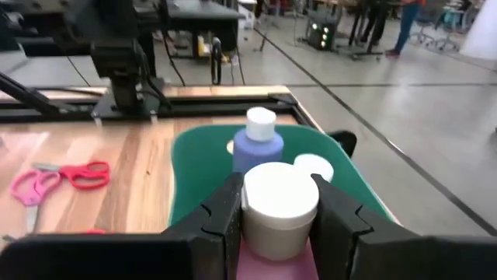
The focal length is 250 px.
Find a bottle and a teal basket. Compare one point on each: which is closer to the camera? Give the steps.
Bottle: at (258, 142), depth ≈ 23.6 cm
Teal basket: at (200, 155), depth ≈ 30.5 cm
Compare the depths: 23.6 < 30.5
Closer: bottle
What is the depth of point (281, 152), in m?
0.239
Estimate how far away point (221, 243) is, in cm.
5.8
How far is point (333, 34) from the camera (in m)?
4.372
